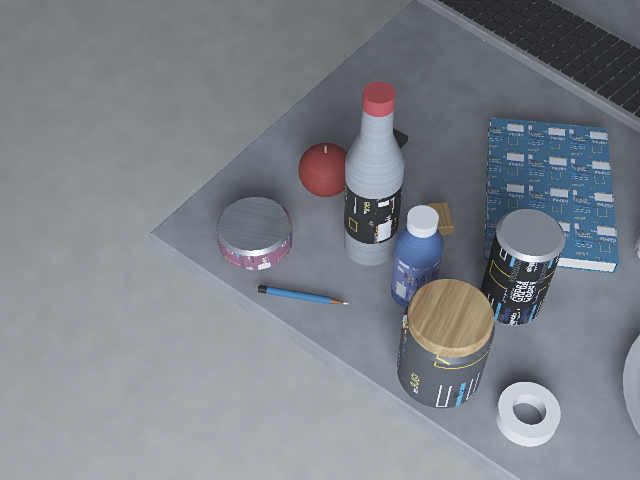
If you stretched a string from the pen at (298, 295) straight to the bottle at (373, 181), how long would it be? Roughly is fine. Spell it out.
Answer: One hundred sixty-one millimetres.
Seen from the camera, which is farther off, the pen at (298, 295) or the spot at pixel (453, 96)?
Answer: The spot at pixel (453, 96).
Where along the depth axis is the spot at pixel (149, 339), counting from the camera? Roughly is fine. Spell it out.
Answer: One thousand six hundred fifty-eight millimetres.
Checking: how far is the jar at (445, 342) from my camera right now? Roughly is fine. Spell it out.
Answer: Seven hundred thirteen millimetres.
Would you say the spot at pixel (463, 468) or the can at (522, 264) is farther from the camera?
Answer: The spot at pixel (463, 468).
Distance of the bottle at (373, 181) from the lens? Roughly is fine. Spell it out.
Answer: Seven hundred ninety-five millimetres.
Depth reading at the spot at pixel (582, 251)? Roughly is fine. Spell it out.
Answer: Eight hundred ninety millimetres.
